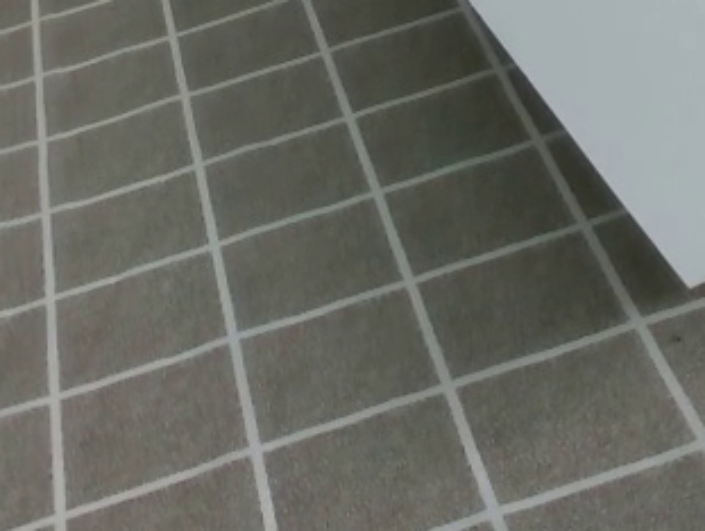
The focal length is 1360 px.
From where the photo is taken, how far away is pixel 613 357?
327 millimetres

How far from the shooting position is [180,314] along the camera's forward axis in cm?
37.7

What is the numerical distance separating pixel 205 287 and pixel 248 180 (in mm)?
45

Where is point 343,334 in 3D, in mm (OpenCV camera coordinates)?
(-2, 18, 356)

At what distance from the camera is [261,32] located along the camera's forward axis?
47.1cm

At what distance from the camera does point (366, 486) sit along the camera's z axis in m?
0.318

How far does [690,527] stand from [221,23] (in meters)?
0.267

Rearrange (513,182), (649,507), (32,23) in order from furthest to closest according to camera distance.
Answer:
1. (32,23)
2. (513,182)
3. (649,507)

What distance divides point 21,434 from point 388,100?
0.495ft

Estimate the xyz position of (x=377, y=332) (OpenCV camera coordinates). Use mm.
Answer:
(6, 17, 353)

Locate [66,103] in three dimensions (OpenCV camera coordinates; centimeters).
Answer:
(-9.8, -5.6, 46.9)

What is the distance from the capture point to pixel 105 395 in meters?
0.361

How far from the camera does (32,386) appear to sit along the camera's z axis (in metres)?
0.371

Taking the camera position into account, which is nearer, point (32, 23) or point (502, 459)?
point (502, 459)

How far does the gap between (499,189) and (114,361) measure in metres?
0.116

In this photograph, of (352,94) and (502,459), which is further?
(352,94)

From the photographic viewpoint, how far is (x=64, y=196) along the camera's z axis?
0.430 m

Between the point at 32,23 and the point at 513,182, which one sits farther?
the point at 32,23

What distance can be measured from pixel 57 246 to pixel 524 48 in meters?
0.157

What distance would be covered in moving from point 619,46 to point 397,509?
0.415 feet

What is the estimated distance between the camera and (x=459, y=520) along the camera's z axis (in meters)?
0.305

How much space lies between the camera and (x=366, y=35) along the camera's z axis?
17.91 inches

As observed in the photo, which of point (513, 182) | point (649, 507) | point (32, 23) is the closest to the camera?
point (649, 507)
